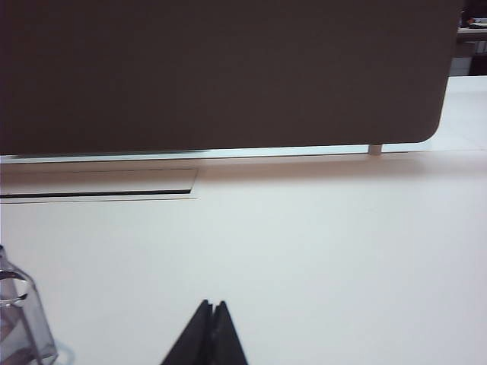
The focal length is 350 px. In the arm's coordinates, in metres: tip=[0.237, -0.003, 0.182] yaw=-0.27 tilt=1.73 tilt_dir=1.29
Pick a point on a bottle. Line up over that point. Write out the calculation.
Bottle: at (39, 351)
Where the gripper would land: below the picture
Offset right in the picture ≈ -0.135 m
Offset up in the picture ≈ 0.094 m
Picture right, in the arm's axes = (cos(yaw), sin(yaw)) = (cos(-0.27), sin(-0.27)) = (0.964, -0.267)
Picture up, in the arm's axes = (-sin(yaw), cos(yaw)) = (0.267, 0.964)
Move = offset right × picture right + offset up × picture up = -0.135 × (0.964, -0.267) + 0.094 × (0.267, 0.964) = (-0.105, 0.127) m
Goal = tip + move = (0.237, -0.003) + (-0.105, 0.127) = (0.132, 0.124) m
Length of the move = √((-0.105)² + 0.127²) = 0.165 m
Lined up before moving (within 0.02 m)? 0.165 ≥ 0.02, so no
